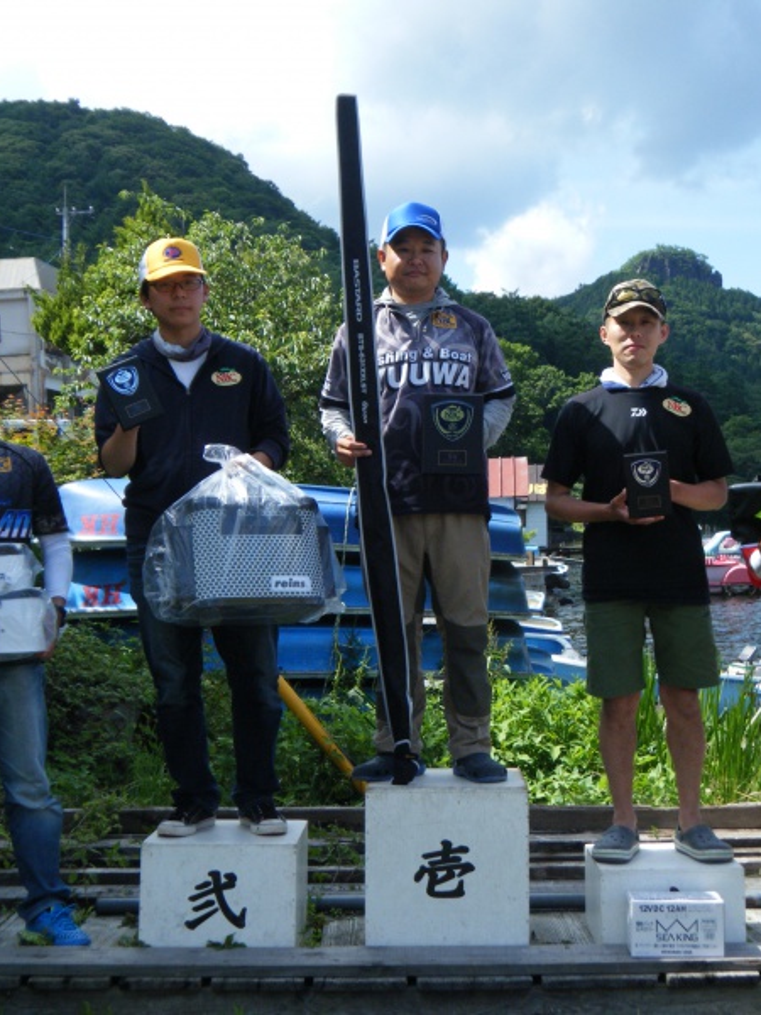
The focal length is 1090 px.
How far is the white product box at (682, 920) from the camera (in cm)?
342.8
